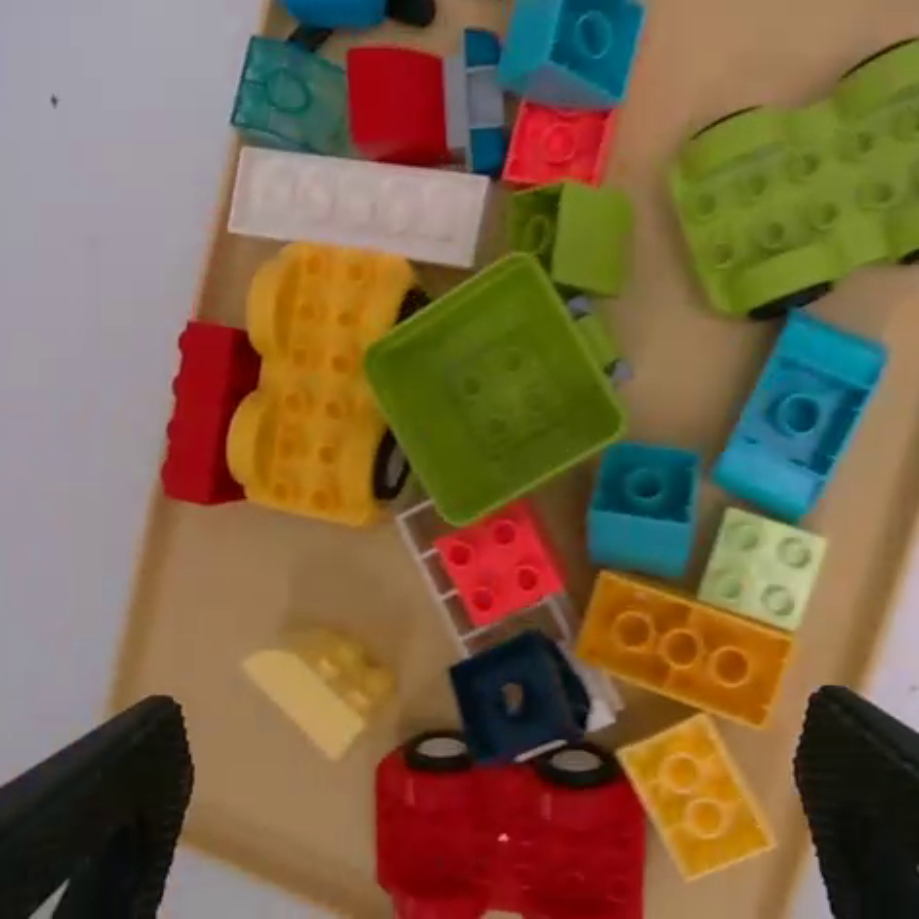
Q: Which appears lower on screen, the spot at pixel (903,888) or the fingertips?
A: The spot at pixel (903,888)
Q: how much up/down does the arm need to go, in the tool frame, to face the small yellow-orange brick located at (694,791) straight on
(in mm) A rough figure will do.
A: 135 mm down
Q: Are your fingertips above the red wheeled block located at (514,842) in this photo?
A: Yes
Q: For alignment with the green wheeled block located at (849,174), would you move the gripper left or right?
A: Right
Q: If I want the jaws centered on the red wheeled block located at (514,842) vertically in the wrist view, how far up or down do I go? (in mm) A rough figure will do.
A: 160 mm down
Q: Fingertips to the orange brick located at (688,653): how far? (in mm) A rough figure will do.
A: About 168 mm
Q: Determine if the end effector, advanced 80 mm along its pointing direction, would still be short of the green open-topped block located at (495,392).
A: Yes
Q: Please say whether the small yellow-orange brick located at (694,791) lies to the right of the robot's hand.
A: Yes
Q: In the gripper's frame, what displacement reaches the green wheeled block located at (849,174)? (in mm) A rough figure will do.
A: 106 mm right; 50 mm up; 170 mm forward
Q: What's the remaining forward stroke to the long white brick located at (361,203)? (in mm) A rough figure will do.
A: About 219 mm
